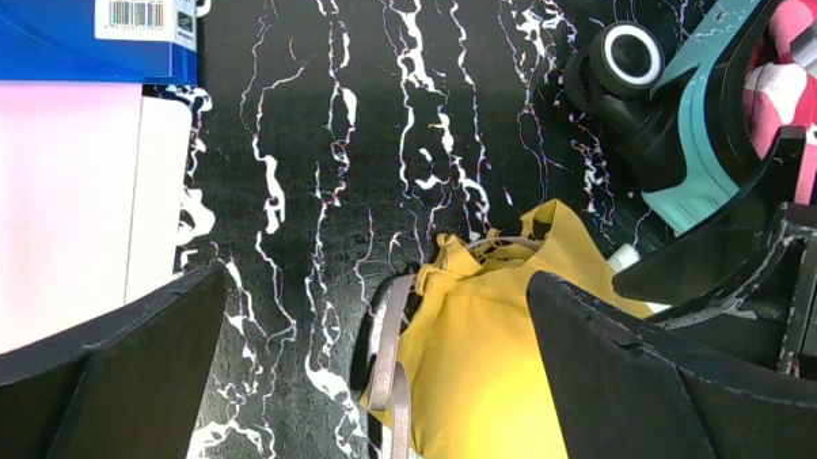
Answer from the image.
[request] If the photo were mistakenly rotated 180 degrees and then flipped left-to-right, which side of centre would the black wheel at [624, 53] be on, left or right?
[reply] right
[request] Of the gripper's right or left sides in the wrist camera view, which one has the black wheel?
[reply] right
